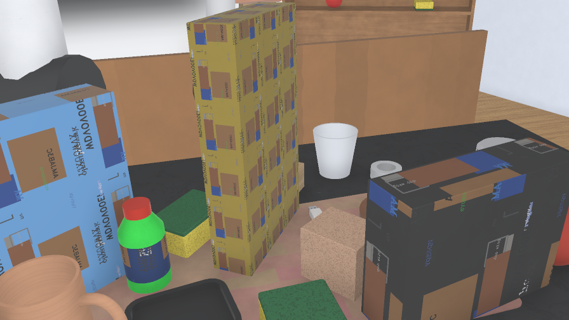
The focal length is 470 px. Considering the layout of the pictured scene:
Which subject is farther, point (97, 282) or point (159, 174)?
point (159, 174)

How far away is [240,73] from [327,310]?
0.813ft

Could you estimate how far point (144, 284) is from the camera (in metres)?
0.539

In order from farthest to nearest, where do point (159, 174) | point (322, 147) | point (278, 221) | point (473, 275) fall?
point (159, 174)
point (322, 147)
point (278, 221)
point (473, 275)

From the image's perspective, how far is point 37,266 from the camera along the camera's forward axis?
42.1 cm

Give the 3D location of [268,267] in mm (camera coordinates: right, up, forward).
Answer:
(-20, -133, 581)

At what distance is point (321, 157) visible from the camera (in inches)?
30.99

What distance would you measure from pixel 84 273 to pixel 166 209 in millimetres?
141

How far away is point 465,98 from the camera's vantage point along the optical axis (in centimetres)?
113.0

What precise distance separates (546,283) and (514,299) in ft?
0.168

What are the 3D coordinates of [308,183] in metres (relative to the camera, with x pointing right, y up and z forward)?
(0.040, -0.040, 0.784)

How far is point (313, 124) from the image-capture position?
3.483 ft

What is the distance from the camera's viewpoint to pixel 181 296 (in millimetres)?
533

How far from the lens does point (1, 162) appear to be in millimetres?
434

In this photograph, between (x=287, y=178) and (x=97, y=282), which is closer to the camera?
(x=97, y=282)

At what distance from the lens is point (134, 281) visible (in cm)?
53.9

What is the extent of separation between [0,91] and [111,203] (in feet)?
0.619

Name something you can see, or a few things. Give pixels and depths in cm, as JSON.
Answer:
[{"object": "cup", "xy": [334, 149], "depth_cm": 76.5}, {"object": "box", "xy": [334, 251], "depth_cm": 51.4}, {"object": "bottle", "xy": [143, 247], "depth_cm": 51.9}]
